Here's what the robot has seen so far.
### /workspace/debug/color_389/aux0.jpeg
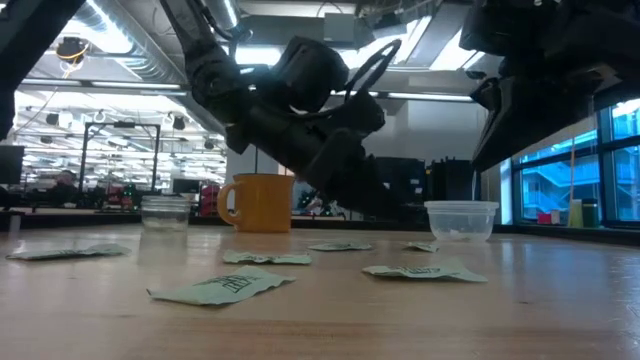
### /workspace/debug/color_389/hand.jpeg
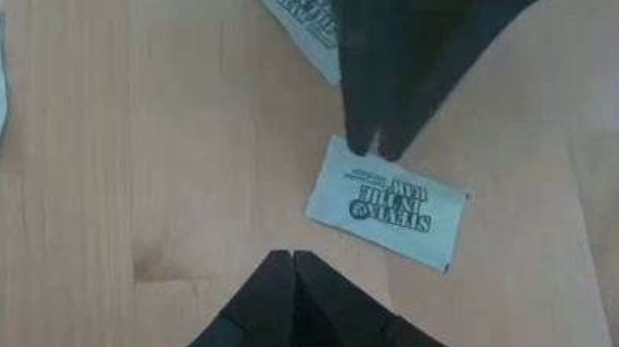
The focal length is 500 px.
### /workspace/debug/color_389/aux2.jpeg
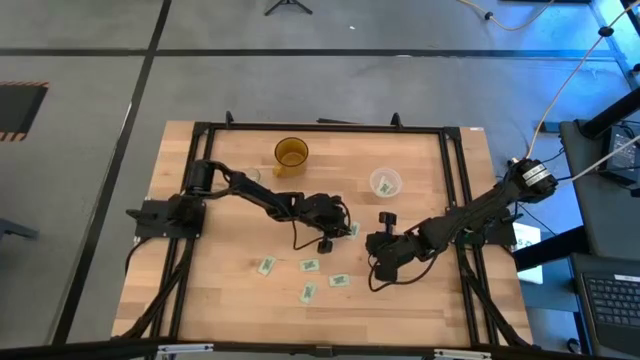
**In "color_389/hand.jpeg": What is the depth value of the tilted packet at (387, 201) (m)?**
0.198

